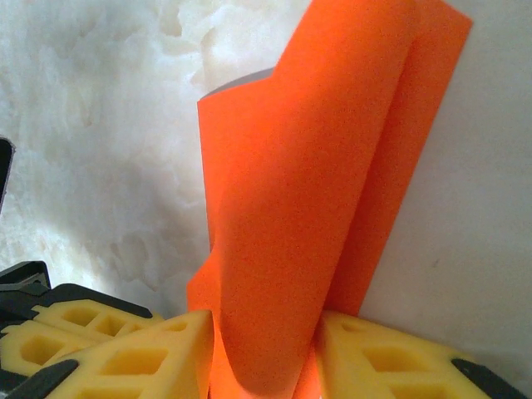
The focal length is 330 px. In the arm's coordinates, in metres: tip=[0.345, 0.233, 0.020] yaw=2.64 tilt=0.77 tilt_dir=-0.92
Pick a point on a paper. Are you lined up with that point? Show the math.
Paper: pixel (316, 166)
Going straight down, the gripper lands at: (268, 326)
Error right in the picture ≈ 0.022 m
Error up in the picture ≈ 0.046 m
Picture right, in the arm's axes = (cos(yaw), sin(yaw)) = (cos(2.64), sin(2.64)) = (-0.877, 0.481)
Picture up, in the arm's axes = (-sin(yaw), cos(yaw)) = (-0.481, -0.877)
Move = error right · picture right + error up · picture up = 0.022 · (-0.877, 0.481) + 0.046 · (-0.481, -0.877) = (-0.041, -0.030) m
New position = tip + move = (0.345, 0.233) + (-0.041, -0.030) = (0.304, 0.203) m
Length of the move = √((-0.041)² + (-0.030)²) = 0.051 m
Lined up (within 0.02 m)? 0.051 ≥ 0.02, so no
